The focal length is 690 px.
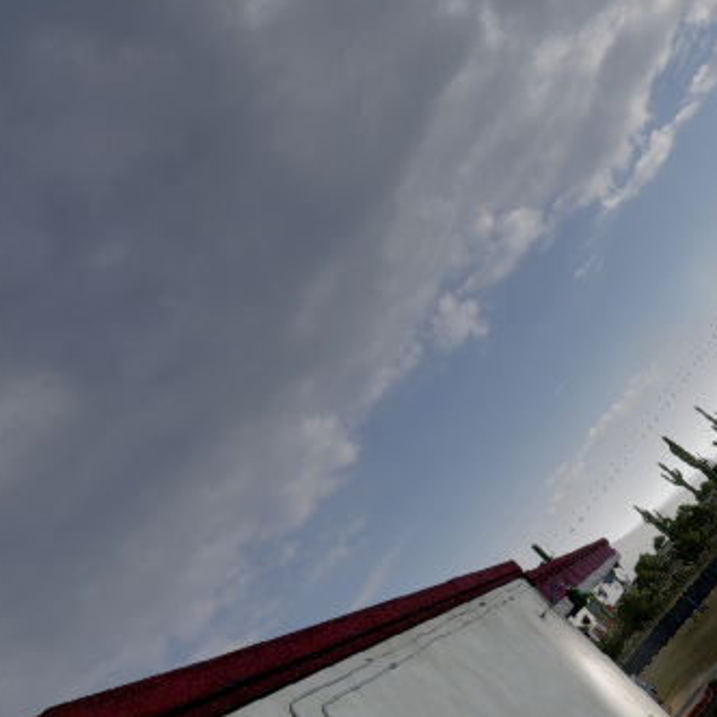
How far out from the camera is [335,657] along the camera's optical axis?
14.0ft

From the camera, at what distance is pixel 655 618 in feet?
122

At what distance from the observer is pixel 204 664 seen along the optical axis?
338cm

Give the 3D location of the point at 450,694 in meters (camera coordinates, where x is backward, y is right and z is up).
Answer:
(-4.96, 0.70, -2.52)

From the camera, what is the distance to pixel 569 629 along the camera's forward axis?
28.9 ft

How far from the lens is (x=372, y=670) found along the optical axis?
14.9 feet

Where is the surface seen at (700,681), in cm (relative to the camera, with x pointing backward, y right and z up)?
(-1907, 1025, -970)

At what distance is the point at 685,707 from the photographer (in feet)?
57.6

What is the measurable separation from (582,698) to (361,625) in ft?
11.3

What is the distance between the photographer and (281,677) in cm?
373

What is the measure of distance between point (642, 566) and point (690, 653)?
39875 millimetres

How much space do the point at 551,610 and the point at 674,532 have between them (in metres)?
61.1

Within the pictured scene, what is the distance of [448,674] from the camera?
5221mm

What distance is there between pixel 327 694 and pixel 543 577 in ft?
23.3

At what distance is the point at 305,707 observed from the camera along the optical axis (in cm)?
373

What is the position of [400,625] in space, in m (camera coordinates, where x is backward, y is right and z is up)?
(-5.31, 0.36, -2.12)

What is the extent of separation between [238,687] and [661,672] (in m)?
25.6
